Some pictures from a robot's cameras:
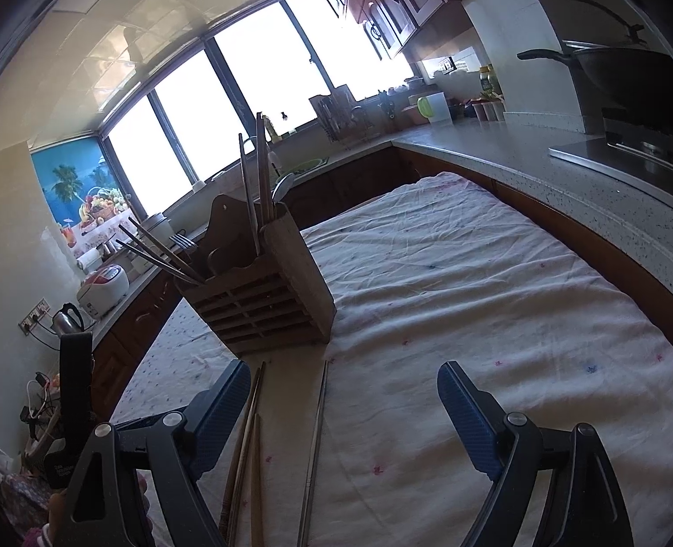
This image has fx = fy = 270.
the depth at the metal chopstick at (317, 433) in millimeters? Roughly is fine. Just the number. 193
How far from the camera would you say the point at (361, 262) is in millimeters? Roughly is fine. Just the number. 402
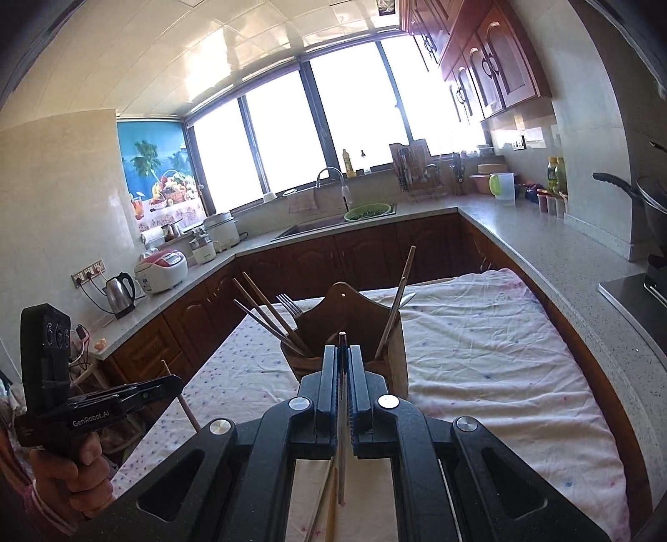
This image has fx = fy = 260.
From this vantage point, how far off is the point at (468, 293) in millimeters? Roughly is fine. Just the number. 547
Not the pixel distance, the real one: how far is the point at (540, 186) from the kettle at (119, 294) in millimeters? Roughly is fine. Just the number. 2311
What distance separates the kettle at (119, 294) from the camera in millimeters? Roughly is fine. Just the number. 1048
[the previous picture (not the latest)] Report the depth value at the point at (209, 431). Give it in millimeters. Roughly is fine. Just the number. 70
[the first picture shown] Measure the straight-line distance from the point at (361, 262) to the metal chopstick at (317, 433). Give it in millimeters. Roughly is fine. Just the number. 259
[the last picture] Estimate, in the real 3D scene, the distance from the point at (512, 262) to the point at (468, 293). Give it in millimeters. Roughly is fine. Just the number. 212
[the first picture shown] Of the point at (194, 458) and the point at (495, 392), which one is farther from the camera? point at (495, 392)
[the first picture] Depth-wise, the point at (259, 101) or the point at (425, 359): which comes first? point at (425, 359)
